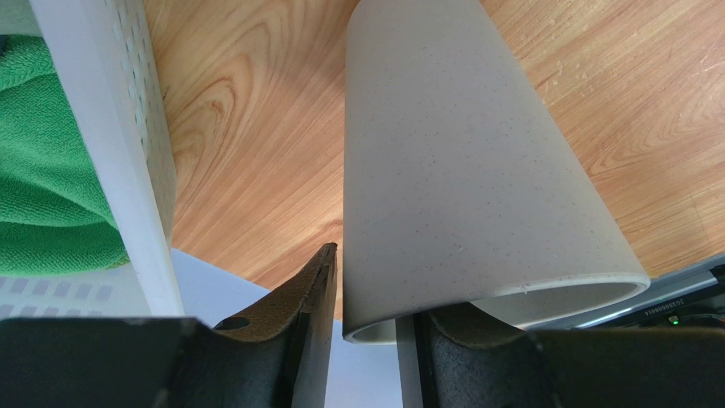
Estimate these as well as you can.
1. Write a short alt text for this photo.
A robot gripper reaches for the rim of a pale speckled cup on a wood-grain surface.
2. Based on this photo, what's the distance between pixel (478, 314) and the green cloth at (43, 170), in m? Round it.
About 0.20 m.
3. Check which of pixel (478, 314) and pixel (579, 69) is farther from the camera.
Pixel (579, 69).
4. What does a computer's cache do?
It keeps recently or often used data close at hand so it can be fetched faster.
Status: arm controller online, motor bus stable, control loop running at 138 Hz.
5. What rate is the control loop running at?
The control loop is running at 138 Hz.
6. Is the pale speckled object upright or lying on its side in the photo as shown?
Its open end faces the gripper at the bottom of the photo, so it doesn't appear upright in this view.
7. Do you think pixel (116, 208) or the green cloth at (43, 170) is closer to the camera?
Pixel (116, 208).
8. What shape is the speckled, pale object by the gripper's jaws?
A hollow, tapered cylinder
